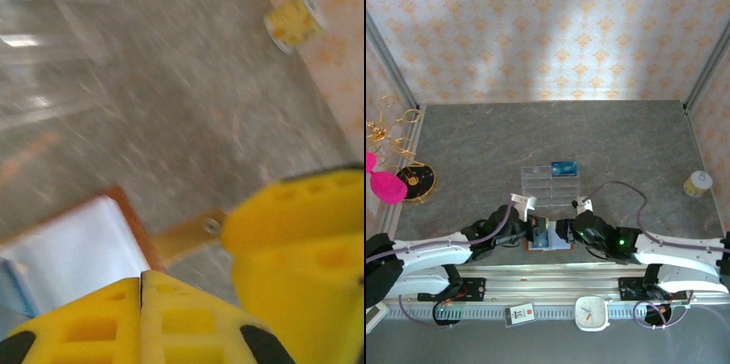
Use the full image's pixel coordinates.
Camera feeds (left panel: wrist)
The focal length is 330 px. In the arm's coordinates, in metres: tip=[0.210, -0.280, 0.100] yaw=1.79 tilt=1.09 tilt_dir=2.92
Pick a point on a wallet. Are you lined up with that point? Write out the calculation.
Wallet: pixel (80, 248)
Going straight down, the gripper lands at: (35, 308)
Offset right in the image ≈ 0.021 m
Offset up in the image ≈ 0.032 m
Image right, in the arm's axes = (cos(yaw), sin(yaw)) = (cos(1.79), sin(1.79)) = (-0.217, 0.976)
Image up, in the arm's axes = (-sin(yaw), cos(yaw)) = (-0.976, -0.217)
Move = offset right × image right + offset up × image up = 0.021 × (-0.217, 0.976) + 0.032 × (-0.976, -0.217) = (-0.036, 0.014) m
Target = tip + move = (0.210, -0.280) + (-0.036, 0.014) = (0.174, -0.266) m
Length of the move = √((-0.036)² + 0.014²) = 0.039 m
Lined up (within 0.02 m)? 0.039 ≥ 0.02, so no
